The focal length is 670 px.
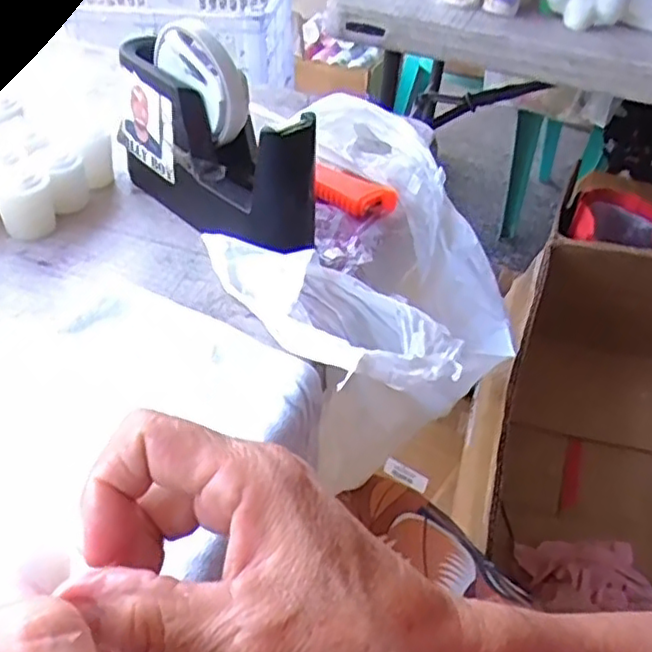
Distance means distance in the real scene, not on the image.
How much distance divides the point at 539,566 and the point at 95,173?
0.67m

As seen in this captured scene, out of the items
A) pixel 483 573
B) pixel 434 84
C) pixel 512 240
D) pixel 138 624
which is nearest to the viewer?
pixel 138 624

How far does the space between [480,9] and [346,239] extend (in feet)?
2.21

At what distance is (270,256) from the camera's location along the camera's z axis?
451 mm

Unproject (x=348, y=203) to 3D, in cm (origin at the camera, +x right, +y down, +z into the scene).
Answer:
(1.8, -9.7, 53.1)

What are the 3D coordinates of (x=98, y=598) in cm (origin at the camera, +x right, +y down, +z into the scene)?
(-6.0, 7.2, 17.7)

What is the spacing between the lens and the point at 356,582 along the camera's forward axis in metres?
0.19

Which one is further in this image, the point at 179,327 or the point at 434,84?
the point at 434,84

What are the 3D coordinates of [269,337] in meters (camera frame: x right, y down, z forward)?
(-0.036, 0.007, 0.429)

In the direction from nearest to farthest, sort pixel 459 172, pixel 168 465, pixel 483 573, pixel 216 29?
pixel 168 465 → pixel 483 573 → pixel 216 29 → pixel 459 172

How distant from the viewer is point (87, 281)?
45.1cm

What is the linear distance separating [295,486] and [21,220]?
37.5 cm

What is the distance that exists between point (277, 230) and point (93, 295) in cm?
13.0

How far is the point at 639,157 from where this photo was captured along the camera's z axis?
1614mm

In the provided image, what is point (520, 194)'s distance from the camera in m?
2.09

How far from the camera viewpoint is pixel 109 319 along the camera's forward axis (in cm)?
41.6

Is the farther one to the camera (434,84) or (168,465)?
(434,84)

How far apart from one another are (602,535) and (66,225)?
0.74 m

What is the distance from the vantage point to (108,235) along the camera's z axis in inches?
19.63

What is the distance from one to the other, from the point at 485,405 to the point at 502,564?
0.794 feet

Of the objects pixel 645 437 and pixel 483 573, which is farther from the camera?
pixel 645 437

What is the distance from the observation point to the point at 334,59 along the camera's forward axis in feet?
6.67

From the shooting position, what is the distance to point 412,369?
0.40m
